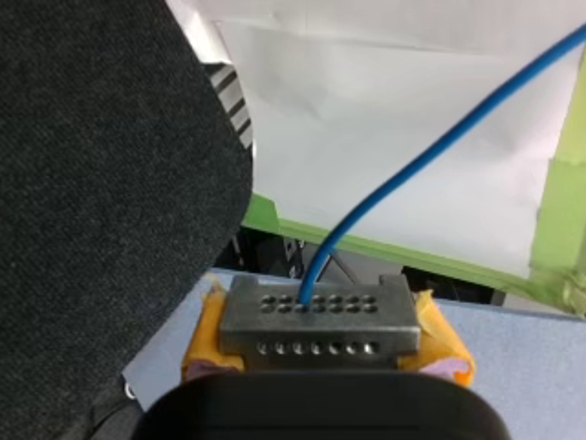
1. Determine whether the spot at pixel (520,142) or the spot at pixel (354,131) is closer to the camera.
the spot at pixel (520,142)
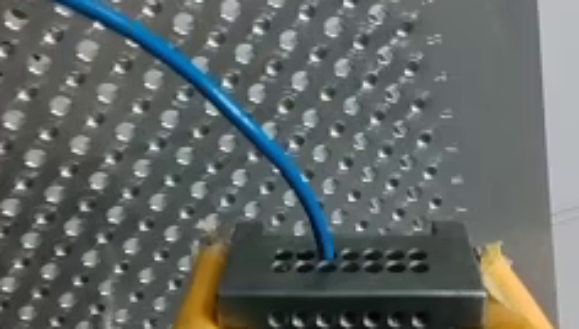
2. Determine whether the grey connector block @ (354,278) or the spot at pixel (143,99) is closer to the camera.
the grey connector block @ (354,278)
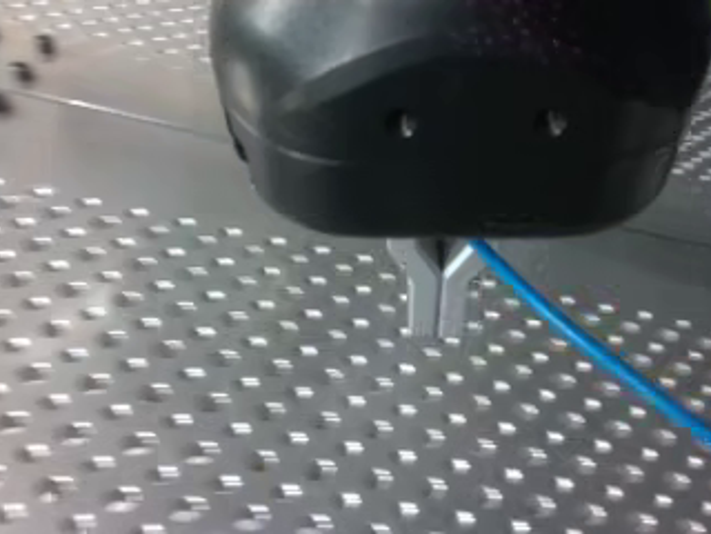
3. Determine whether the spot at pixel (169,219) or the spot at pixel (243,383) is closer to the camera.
the spot at pixel (243,383)
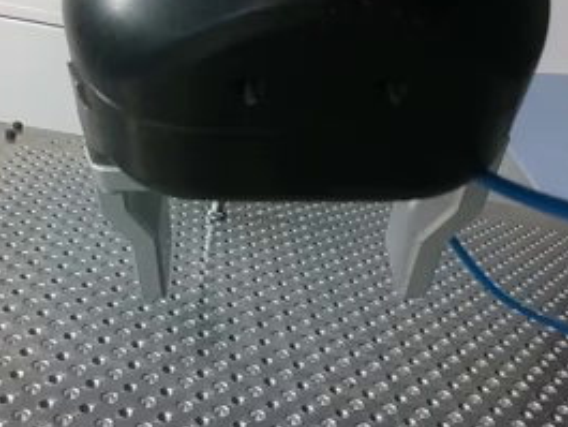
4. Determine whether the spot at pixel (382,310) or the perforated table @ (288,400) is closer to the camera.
the perforated table @ (288,400)
